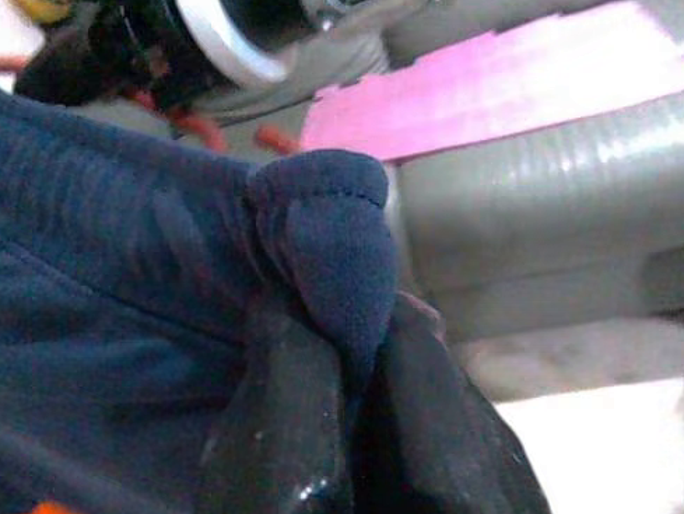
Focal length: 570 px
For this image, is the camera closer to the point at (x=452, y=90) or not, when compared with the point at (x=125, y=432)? no
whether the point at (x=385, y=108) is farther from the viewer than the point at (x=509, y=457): yes
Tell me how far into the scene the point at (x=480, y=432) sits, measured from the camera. 6.2 centimeters
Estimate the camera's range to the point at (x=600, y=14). 98.1 centimeters
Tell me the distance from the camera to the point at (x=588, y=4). 105.5 centimeters
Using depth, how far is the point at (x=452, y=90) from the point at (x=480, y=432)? 94.7 centimeters
